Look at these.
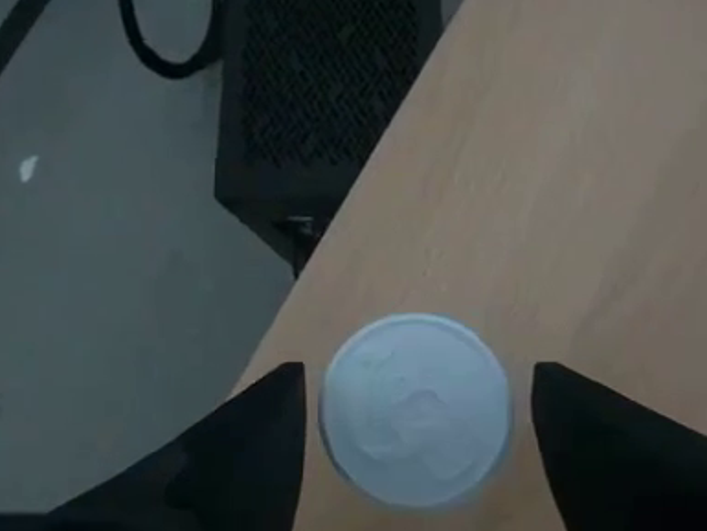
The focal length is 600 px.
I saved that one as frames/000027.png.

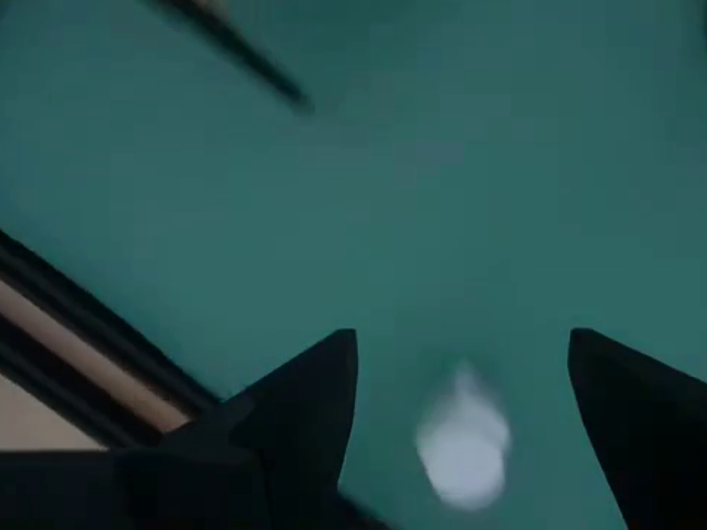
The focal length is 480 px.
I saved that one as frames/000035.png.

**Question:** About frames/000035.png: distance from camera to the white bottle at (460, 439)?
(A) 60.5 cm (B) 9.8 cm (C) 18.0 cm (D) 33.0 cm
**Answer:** D

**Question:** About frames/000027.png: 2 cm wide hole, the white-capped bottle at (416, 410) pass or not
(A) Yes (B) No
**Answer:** B

